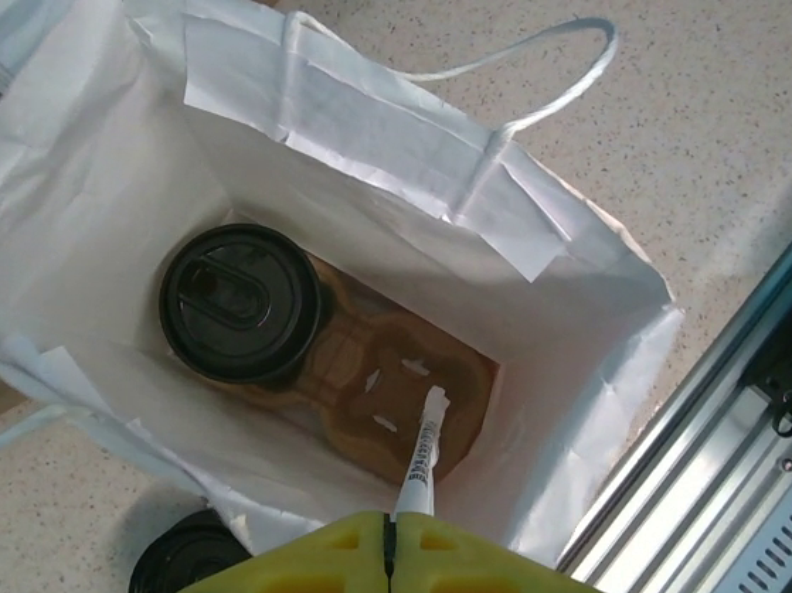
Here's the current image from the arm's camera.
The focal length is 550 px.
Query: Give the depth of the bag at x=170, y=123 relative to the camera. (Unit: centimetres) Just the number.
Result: 23.9
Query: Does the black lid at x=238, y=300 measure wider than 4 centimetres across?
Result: Yes
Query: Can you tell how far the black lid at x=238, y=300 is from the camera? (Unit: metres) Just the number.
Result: 0.293
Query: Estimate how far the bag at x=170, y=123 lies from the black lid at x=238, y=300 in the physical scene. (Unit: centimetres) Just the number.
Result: 9.3
